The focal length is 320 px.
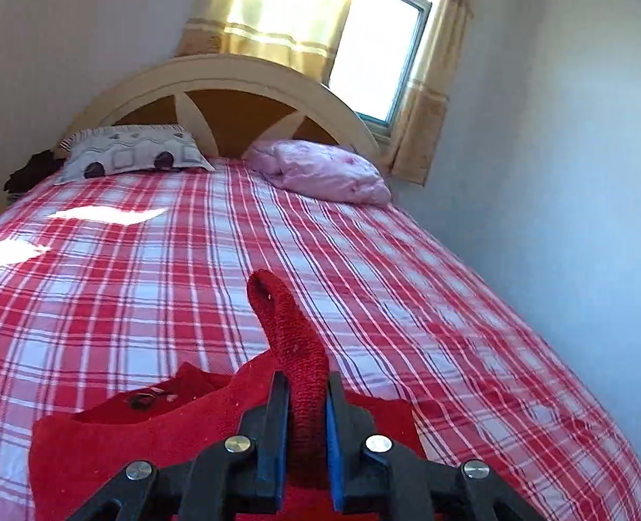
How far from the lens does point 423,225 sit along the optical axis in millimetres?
2180

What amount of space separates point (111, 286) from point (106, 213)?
351mm

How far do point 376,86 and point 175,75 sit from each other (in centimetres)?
112.0

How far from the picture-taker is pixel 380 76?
5.524 feet

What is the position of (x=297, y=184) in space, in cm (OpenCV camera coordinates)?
(-8.5, -29.3, 121.7)

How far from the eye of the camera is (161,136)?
1072mm

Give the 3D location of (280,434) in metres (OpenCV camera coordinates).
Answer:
(-0.010, 0.045, 0.074)

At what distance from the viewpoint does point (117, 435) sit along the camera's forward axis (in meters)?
0.164

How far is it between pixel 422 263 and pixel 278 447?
958 mm

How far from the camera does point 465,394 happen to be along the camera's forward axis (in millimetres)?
480

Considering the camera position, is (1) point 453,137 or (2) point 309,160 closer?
(2) point 309,160

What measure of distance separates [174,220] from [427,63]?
160.8 centimetres

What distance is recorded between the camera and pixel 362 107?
5.787 feet

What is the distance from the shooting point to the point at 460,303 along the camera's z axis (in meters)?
0.813

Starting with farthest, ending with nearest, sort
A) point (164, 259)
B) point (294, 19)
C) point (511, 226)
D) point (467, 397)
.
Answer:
point (511, 226)
point (294, 19)
point (164, 259)
point (467, 397)

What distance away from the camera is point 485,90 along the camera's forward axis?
182.6 cm

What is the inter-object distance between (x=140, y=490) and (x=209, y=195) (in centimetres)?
100.0

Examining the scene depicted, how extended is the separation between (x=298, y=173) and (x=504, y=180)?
1.372 m

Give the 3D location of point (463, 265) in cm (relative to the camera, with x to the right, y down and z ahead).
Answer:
(53.8, 0.7, 113.2)

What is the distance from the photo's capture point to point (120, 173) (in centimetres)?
97.4

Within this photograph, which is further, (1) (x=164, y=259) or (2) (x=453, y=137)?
(2) (x=453, y=137)

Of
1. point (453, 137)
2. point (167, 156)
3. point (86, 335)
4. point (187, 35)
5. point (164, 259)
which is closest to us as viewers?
point (86, 335)

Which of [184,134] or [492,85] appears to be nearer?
[184,134]
